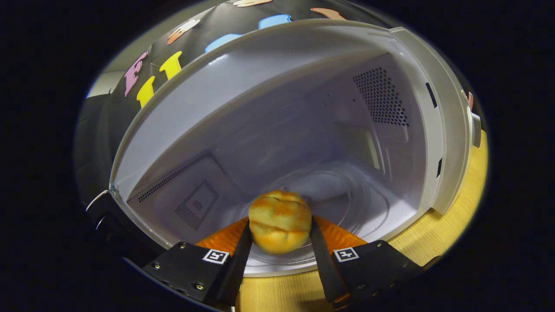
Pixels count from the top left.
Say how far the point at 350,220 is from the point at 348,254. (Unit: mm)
87 mm
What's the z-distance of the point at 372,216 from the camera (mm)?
125 mm
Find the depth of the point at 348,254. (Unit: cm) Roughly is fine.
6 cm
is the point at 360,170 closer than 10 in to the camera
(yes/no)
Yes
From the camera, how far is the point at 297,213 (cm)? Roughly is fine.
12 cm
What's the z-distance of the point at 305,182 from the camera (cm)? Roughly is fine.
25 cm
